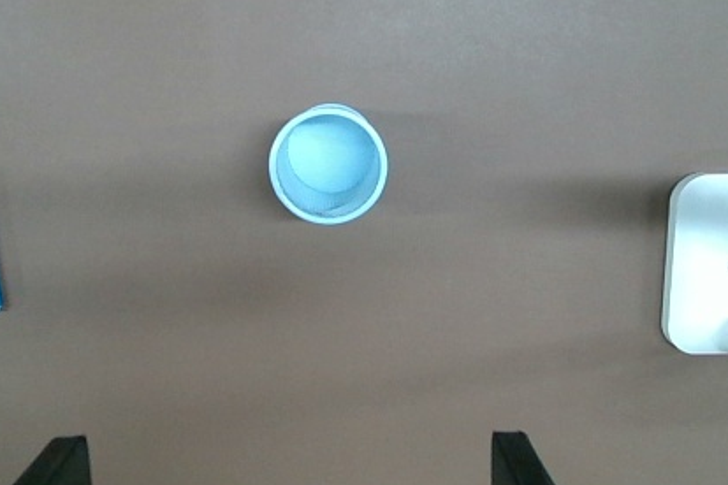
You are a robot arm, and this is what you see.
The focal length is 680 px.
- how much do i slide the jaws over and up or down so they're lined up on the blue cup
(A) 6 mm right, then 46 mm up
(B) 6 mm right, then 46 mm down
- (A) 6 mm right, then 46 mm up
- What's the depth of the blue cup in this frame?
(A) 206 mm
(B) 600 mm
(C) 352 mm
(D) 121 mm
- (B) 600 mm
